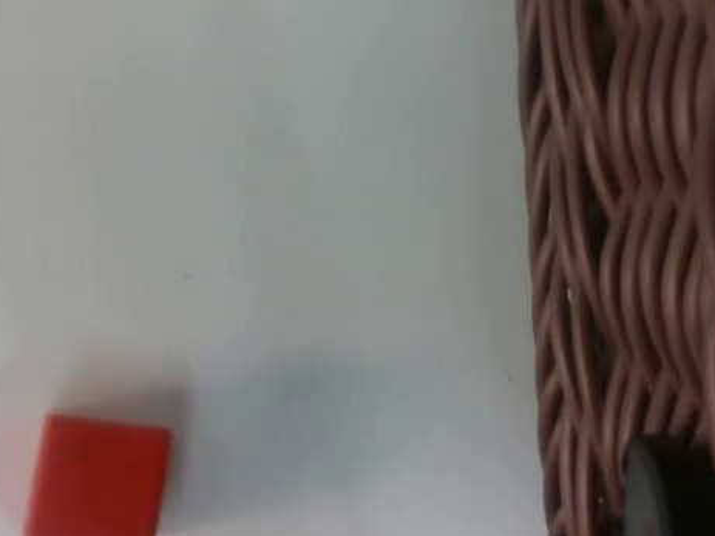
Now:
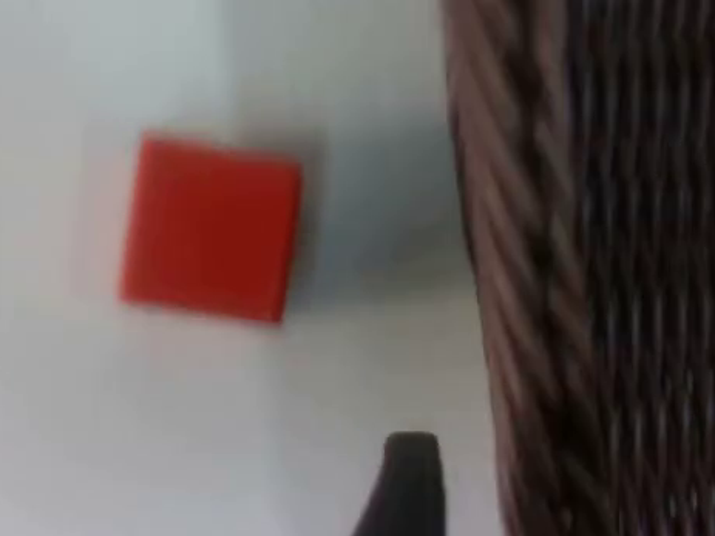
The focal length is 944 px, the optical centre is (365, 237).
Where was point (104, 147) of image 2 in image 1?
[12, 408]
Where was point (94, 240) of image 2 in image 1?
[3, 485]
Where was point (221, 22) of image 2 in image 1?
[110, 299]
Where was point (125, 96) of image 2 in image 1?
[30, 365]
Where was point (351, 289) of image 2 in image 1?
[215, 508]
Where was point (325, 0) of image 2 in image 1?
[194, 275]
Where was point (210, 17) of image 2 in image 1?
[101, 296]
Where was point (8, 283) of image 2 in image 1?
out of view
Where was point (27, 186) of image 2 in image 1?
out of view
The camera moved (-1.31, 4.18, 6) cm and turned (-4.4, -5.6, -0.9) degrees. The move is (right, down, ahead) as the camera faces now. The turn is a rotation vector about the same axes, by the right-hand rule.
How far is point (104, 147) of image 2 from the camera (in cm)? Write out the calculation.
Match in image 1: (12, 408)
Lens distortion: small
Corrected for the turn = (12, 408) rotated by (4.4, 5.6, 0.9) degrees = (115, 325)
Parallax in y = 325 - 147 = 178 px
Pixels from centre = 325 - 237 = 88 px
Depth = (focal length * move down - pixels from centre * move ahead) / parallax = (944 * 4.18 - 88 * 6) / 178 = (3945.92 - 528) / 178 = 3417.92 / 178 = 19.2 cm
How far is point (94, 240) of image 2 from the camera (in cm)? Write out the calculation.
Match in image 1: (3, 485)
Lens distortion: small
Corrected for the turn = (3, 485) rotated by (4.4, 5.6, 0.9) degrees = (107, 398)
Parallax in y = 398 - 240 = 158 px
Pixels from centre = 398 - 237 = 161 px
Depth = (focal length * move down - pixels from centre * move ahead) / parallax = (944 * 4.18 - 161 * 6) / 158 = (3945.92 - 966) / 158 = 2979.92 / 158 = 18.9 cm
